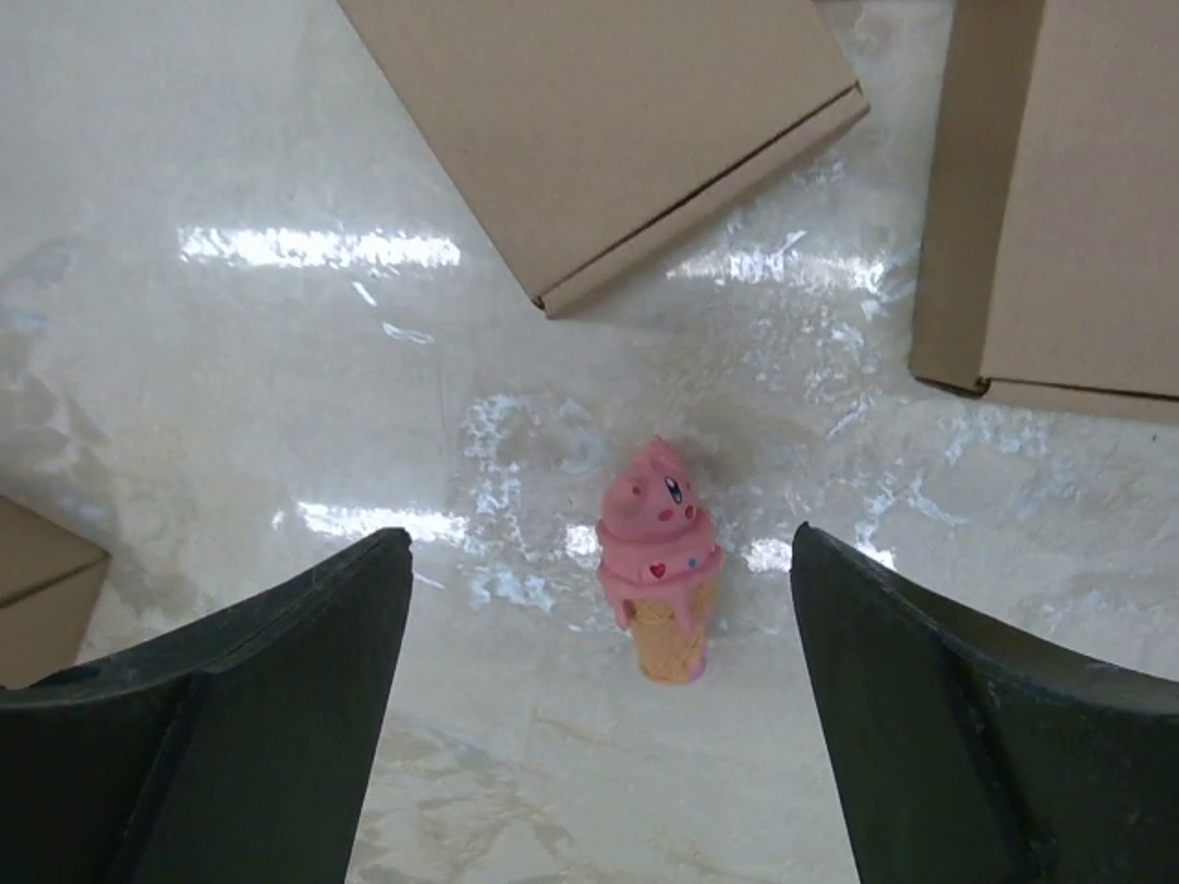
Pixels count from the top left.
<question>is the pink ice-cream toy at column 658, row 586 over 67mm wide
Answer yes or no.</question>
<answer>No</answer>
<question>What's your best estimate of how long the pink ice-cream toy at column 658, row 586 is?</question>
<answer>76mm</answer>
